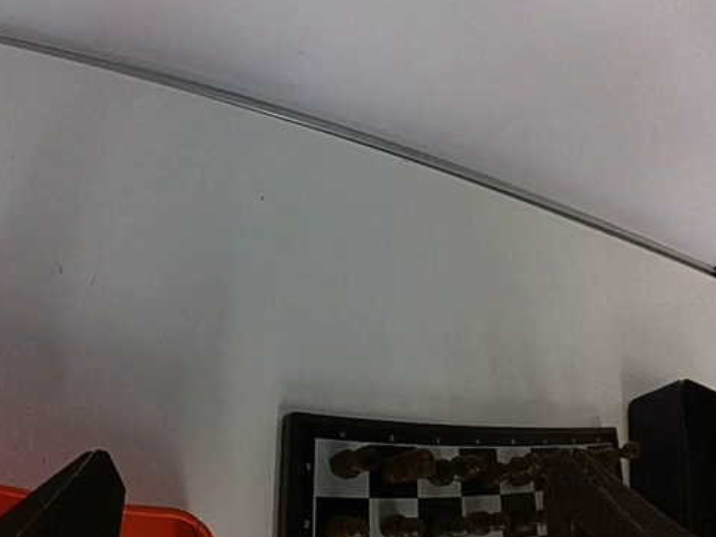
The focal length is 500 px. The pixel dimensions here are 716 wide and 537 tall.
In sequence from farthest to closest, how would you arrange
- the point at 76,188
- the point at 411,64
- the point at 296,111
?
the point at 296,111
the point at 411,64
the point at 76,188

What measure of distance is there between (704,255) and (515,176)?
1.377ft

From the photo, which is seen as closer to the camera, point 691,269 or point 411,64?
point 411,64

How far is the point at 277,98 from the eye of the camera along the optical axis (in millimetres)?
409

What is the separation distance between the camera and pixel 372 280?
0.355 meters

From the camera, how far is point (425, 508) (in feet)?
0.897

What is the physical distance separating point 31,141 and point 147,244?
0.374 ft

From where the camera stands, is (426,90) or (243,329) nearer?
(243,329)

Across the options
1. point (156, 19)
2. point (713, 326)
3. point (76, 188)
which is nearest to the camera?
point (76, 188)

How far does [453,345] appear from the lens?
360 mm

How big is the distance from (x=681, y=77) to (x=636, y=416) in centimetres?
31.4

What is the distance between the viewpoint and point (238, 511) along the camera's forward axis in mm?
243

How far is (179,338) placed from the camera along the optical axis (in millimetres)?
274

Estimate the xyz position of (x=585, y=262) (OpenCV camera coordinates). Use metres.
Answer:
(0.235, -0.003, 0.486)

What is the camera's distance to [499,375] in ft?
1.200

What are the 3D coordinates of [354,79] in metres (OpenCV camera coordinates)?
(-0.002, -0.156, 0.397)

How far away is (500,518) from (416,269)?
0.621ft

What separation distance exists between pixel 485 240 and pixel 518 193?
0.118m

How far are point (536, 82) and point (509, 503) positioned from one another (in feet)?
1.095

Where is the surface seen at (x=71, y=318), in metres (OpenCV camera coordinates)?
(-0.159, 0.030, 0.249)

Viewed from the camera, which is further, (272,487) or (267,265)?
(267,265)

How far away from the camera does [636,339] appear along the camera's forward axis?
47.1 centimetres

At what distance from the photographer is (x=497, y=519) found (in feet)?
0.872
